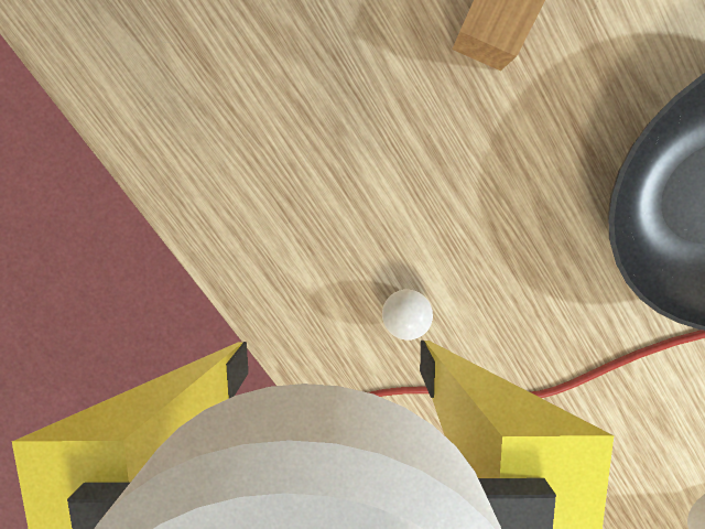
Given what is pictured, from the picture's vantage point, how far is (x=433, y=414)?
1.066ft

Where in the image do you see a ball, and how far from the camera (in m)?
(407,314), 0.258 m

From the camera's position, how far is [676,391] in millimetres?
285

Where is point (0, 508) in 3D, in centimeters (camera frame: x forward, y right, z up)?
(171.4, -173.2, -120.1)

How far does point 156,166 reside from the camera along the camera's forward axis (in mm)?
292

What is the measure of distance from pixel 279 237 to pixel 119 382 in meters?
1.446

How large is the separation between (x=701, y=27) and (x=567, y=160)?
0.332 feet

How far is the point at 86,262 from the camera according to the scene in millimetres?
1219

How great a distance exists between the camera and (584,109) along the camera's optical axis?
0.237 meters

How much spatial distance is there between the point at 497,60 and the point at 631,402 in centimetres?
29.4

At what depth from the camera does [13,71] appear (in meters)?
1.054

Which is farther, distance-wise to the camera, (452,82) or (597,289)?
(597,289)

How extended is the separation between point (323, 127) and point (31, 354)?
5.717ft

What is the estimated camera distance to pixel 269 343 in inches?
12.90

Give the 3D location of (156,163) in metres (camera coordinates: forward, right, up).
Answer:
(0.292, -0.164, 0.084)

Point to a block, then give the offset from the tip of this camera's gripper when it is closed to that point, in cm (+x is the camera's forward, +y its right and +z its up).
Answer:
(497, 30), offset (2.1, 9.3, 18.2)

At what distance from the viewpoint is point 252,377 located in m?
1.261
